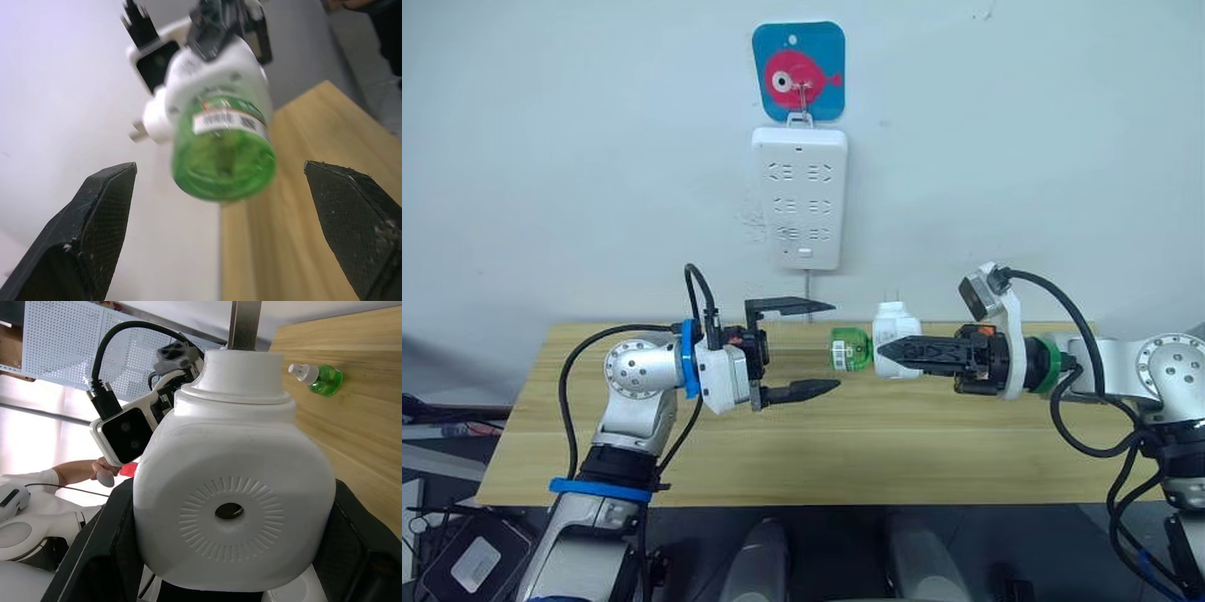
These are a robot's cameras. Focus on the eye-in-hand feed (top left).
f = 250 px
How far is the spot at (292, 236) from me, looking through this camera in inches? 13.6 inches
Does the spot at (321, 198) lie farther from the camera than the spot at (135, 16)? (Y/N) N
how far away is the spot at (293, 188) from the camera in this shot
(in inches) 16.0 inches
